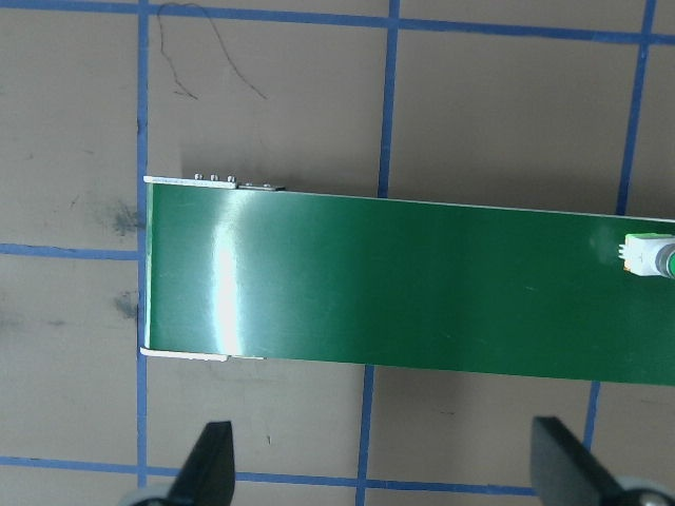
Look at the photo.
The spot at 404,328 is 69 mm above the table.
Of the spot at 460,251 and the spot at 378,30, the spot at 378,30 is lower.
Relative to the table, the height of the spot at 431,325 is 69 mm.
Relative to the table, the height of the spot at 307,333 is 69 mm.
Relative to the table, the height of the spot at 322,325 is 69 mm.
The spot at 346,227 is 68 mm above the table.
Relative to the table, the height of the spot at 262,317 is 69 mm.
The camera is 496 mm above the table.
